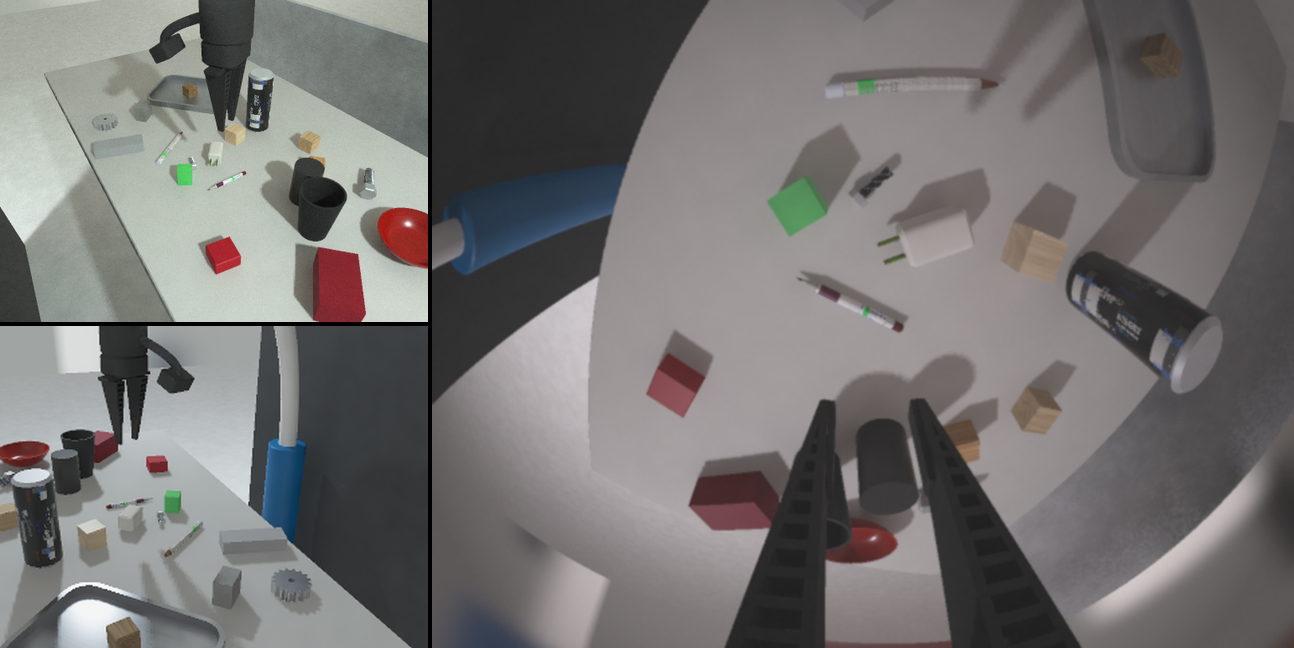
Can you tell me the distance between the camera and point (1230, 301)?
12.32 inches

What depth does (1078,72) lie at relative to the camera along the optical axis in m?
0.170

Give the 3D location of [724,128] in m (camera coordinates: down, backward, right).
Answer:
(-0.128, -0.185, -0.091)

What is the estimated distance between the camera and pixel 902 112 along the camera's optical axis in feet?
0.618

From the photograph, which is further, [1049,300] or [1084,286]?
[1049,300]

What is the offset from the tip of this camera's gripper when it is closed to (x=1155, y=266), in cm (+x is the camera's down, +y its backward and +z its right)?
(-9.0, -11.1, 28.3)

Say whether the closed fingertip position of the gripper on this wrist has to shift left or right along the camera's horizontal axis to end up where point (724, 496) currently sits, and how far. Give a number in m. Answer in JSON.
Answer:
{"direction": "left", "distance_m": 0.146}

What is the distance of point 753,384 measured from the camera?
27.4 cm

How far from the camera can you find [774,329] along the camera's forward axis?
252mm

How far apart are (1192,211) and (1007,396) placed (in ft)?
0.933

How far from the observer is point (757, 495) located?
0.989 feet

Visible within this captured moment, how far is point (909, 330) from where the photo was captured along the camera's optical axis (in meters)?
0.259

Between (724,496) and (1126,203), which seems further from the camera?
(724,496)

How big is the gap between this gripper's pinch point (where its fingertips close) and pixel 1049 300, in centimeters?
20.2

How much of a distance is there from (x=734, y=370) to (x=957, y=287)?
0.625ft

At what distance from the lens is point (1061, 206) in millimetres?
219

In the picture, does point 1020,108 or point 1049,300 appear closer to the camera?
point 1020,108

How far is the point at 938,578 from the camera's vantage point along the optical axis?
6.520 feet

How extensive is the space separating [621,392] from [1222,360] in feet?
2.587

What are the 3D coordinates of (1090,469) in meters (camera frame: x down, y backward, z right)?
(0.254, -0.462, 0.400)

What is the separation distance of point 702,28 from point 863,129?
14.0 centimetres

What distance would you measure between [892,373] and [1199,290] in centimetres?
38.1

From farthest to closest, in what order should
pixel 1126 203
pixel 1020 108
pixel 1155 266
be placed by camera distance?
pixel 1155 266
pixel 1126 203
pixel 1020 108

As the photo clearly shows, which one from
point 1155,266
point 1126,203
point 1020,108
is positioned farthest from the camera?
point 1155,266

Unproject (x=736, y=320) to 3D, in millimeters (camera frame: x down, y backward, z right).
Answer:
(-3, -247, -96)

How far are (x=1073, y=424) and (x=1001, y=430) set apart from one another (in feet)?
0.330
